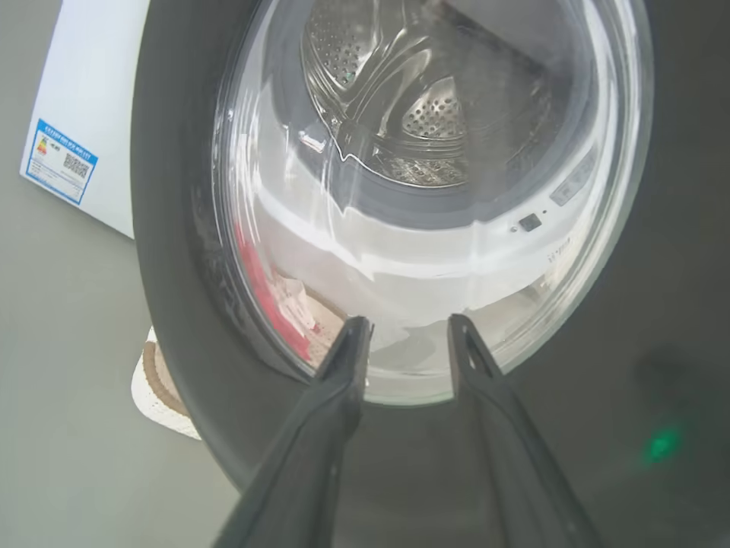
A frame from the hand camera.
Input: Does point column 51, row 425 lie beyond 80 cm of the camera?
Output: no
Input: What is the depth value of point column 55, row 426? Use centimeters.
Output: 48.1 cm
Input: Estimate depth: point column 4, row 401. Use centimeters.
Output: 46.5 cm
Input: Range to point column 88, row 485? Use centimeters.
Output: 46.7 cm
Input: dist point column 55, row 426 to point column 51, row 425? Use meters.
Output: 0.004 m
